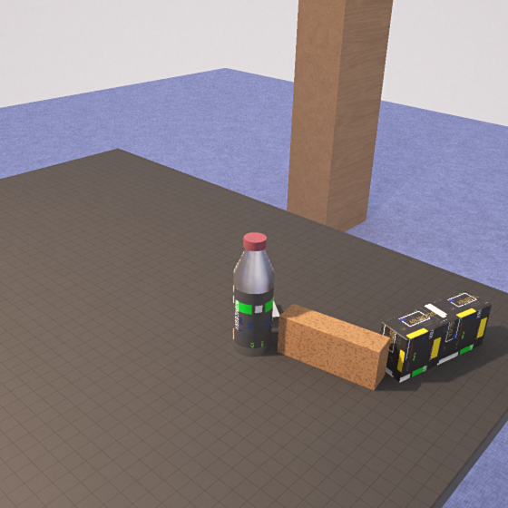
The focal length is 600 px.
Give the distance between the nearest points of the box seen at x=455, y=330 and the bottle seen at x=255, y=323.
5.9 inches.
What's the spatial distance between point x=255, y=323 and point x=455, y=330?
10.9 inches.
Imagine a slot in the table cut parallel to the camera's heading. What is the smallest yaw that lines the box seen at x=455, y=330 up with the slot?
57 deg.
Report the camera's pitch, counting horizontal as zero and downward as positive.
28 deg.
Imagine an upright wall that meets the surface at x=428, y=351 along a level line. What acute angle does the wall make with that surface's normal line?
90 deg.
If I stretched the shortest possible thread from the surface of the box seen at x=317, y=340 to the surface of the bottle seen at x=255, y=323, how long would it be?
0.5 inches.
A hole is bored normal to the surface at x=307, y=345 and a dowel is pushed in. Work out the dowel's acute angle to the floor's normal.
90 deg.
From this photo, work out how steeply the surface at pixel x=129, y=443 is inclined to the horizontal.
0 deg.
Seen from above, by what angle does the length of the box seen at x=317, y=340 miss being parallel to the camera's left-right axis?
32 deg.
